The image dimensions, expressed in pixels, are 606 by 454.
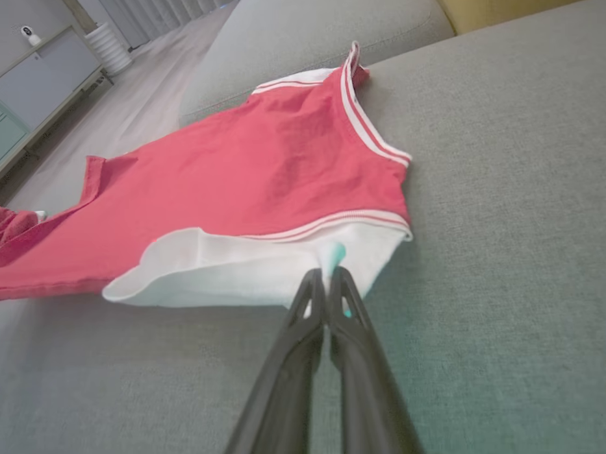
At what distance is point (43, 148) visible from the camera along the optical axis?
251.1 cm

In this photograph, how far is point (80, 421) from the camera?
0.232 meters

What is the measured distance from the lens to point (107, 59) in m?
3.044

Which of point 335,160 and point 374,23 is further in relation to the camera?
point 374,23

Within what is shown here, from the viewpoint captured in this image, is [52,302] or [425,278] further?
[52,302]

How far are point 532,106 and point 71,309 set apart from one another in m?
0.436

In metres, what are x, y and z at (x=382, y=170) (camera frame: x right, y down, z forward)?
(0.057, -0.040, 0.228)

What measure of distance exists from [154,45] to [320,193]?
3920 millimetres

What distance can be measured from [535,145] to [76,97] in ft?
10.456

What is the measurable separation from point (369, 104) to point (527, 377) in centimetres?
27.0

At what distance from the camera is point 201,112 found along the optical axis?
658 mm

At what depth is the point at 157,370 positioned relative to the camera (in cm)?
22.6

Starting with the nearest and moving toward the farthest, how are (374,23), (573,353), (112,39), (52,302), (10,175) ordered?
(573,353), (52,302), (374,23), (10,175), (112,39)

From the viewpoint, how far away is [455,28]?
1.807 ft

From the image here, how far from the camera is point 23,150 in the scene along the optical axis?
2.134m

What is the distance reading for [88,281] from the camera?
10.30 inches

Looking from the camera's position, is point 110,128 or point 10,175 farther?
point 10,175

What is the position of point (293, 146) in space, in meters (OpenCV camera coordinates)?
(-0.008, -0.069, 0.281)

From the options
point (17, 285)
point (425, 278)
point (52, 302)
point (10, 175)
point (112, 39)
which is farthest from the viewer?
point (112, 39)

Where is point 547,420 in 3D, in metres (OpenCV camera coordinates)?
(0.108, 0.086, 0.126)

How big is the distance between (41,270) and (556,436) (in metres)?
0.412

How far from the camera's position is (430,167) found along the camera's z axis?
232 millimetres

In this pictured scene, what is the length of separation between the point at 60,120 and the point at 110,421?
3259 mm
